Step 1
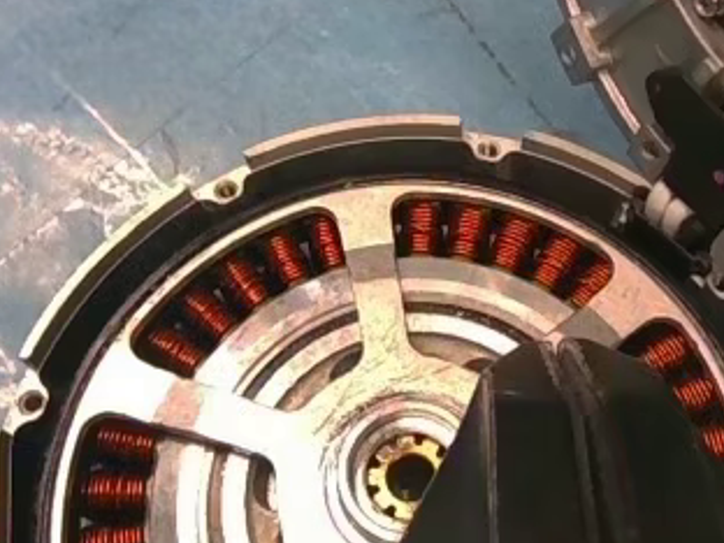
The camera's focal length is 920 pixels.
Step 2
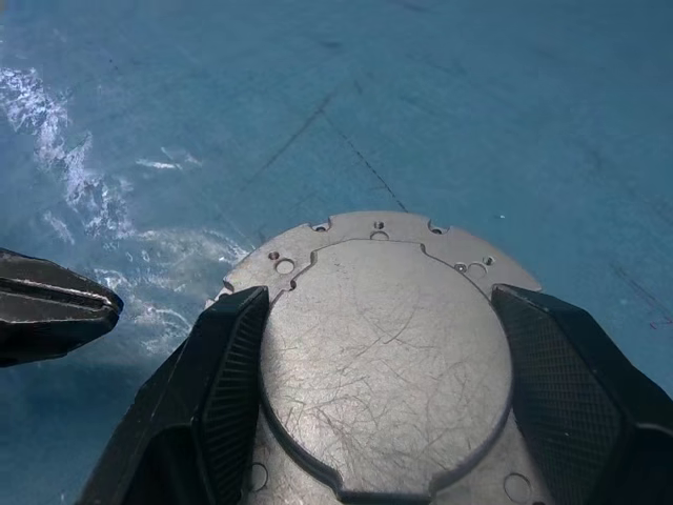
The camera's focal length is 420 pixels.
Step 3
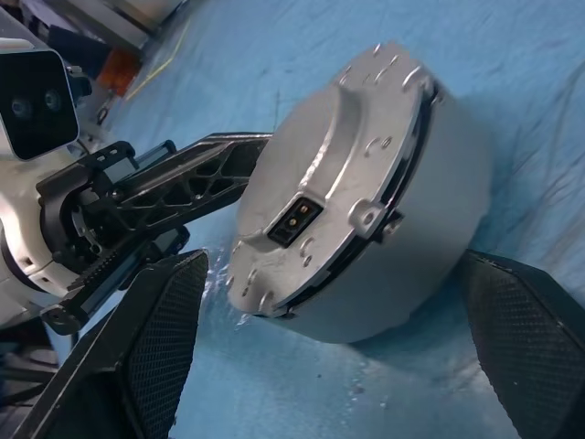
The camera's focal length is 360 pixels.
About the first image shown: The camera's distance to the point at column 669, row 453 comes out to 7 centimeters.
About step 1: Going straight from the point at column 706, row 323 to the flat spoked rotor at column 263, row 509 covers 6 centimeters.
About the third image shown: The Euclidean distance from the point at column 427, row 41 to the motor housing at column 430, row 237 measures 13 centimeters.
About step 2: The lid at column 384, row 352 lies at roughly 9 centimeters from the camera.
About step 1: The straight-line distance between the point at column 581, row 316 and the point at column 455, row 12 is 8 centimeters.
